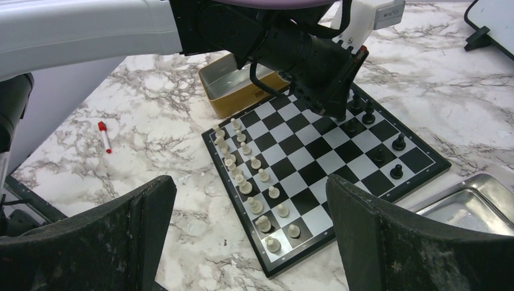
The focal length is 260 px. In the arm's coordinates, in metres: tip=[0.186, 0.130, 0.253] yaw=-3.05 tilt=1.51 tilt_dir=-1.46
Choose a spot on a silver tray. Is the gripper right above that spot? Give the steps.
Silver tray: pixel (473, 206)
Going straight down, the gripper lands at: (305, 269)
Gap right in the picture ≈ 0.214 m
Gap up in the picture ≈ 0.059 m
Picture right, in the arm's axes = (cos(yaw), sin(yaw)) = (cos(-3.05), sin(-3.05)) = (-0.996, -0.091)
Picture up, in the arm's axes = (-sin(yaw), cos(yaw)) = (0.091, -0.996)
Move = gap right × picture right + gap up × picture up = 0.214 × (-0.996, -0.091) + 0.059 × (0.091, -0.996) = (-0.208, -0.078) m
Target = tip + move = (0.186, 0.130) + (-0.208, -0.078) = (-0.022, 0.052) m
Length of the move = √((-0.208)² + (-0.078)²) = 0.222 m
Lined up (within 0.02 m)? 0.222 ≥ 0.02, so no
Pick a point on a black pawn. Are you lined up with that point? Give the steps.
Black pawn: pixel (397, 173)
Going straight down, the gripper lands at: (305, 269)
Gap right in the picture ≈ 0.137 m
Gap up in the picture ≈ 0.106 m
Picture right, in the arm's axes = (cos(yaw), sin(yaw)) = (cos(-3.05), sin(-3.05)) = (-0.996, -0.091)
Picture up, in the arm's axes = (-sin(yaw), cos(yaw)) = (0.091, -0.996)
Move = gap right × picture right + gap up × picture up = 0.137 × (-0.996, -0.091) + 0.106 × (0.091, -0.996) = (-0.127, -0.118) m
Target = tip + move = (0.186, 0.130) + (-0.127, -0.118) = (0.059, 0.012) m
Length of the move = √((-0.127)² + (-0.118)²) = 0.173 m
Lined up (within 0.02 m)? 0.173 ≥ 0.02, so no
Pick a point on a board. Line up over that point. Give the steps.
Board: pixel (305, 147)
Going straight down, the gripper lands at: (305, 269)
Gap right in the picture ≈ 0.022 m
Gap up in the picture ≈ 0.176 m
Picture right, in the arm's axes = (cos(yaw), sin(yaw)) = (cos(-3.05), sin(-3.05)) = (-0.996, -0.091)
Picture up, in the arm's axes = (-sin(yaw), cos(yaw)) = (0.091, -0.996)
Move = gap right × picture right + gap up × picture up = 0.022 × (-0.996, -0.091) + 0.176 × (0.091, -0.996) = (-0.006, -0.177) m
Target = tip + move = (0.186, 0.130) + (-0.006, -0.177) = (0.180, -0.047) m
Length of the move = √((-0.006)² + (-0.177)²) = 0.177 m
Lined up already (within 0.02 m)? 0.177 ≥ 0.02, so no
